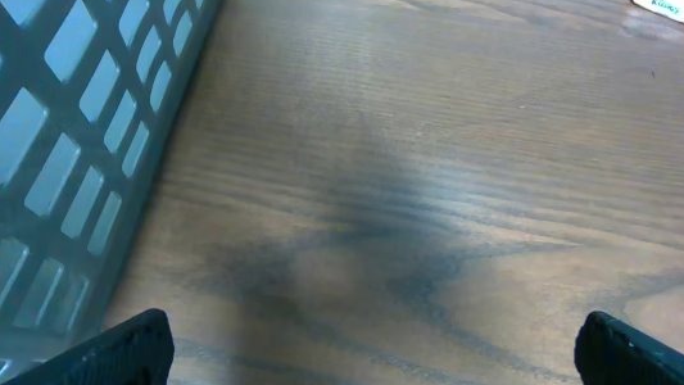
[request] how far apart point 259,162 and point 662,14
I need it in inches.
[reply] 14 inches
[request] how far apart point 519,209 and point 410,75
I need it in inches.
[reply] 5 inches
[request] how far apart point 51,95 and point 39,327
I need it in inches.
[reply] 3 inches
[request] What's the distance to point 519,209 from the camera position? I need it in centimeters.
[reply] 24 centimeters
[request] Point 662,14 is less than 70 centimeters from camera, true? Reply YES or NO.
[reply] YES
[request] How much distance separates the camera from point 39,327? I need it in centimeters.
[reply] 16 centimeters
